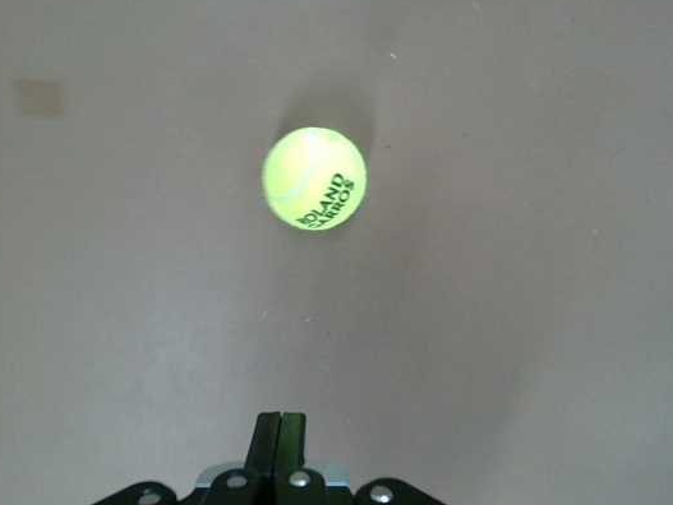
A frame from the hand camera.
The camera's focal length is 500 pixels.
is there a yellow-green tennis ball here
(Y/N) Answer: Y
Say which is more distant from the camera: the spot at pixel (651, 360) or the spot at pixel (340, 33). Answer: spot at pixel (651, 360)
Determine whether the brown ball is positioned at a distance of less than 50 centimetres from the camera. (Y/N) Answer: not found
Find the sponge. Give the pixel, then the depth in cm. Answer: can't see any sponge
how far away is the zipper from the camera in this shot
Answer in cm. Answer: zipper not visible
